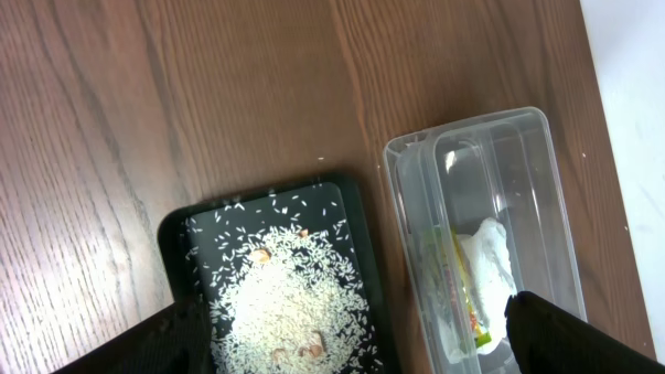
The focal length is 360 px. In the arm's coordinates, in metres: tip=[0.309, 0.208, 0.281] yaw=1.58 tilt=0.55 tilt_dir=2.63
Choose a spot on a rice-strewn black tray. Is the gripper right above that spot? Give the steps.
Rice-strewn black tray: at (206, 228)
Spot straight below the gripper: (272, 222)
Offset right in the picture ≈ -0.064 m
Offset up in the picture ≈ -0.006 m
Picture right, in the arm's axes = (cos(yaw), sin(yaw)) = (cos(1.58), sin(1.58)) = (-0.009, 1.000)
Picture up, in the arm's axes = (-sin(yaw), cos(yaw)) = (-1.000, -0.009)
Move = offset right × picture right + offset up × picture up = -0.064 × (-0.009, 1.000) + (-0.006) × (-1.000, -0.009) = (0.007, -0.064) m
Goal = tip + move = (0.309, 0.208) + (0.007, -0.064) = (0.316, 0.144) m
Length of the move = √(0.007² + (-0.064)²) = 0.064 m
Lined up (within 0.02 m)? 0.064 ≥ 0.02, so no
